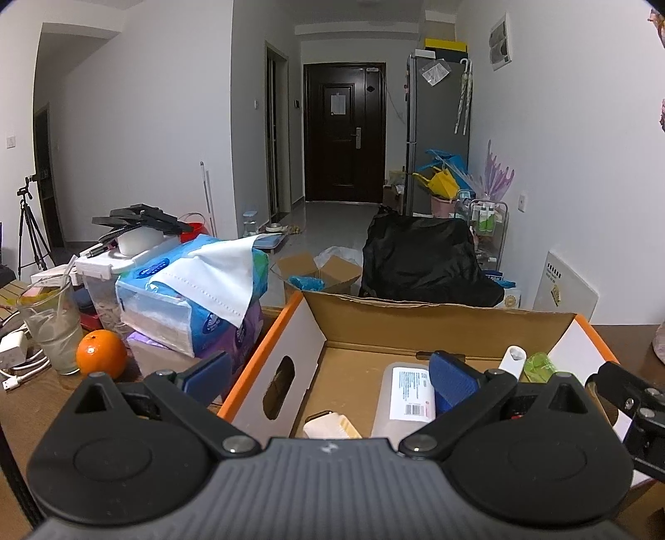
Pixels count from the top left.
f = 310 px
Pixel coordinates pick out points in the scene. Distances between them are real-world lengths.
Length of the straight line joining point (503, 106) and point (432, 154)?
0.85 m.
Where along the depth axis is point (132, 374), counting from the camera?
0.30 m.
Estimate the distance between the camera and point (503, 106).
1.59 m.
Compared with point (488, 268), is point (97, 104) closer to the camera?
No.
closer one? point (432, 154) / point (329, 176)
Point (432, 154).
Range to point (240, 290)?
0.28 m.
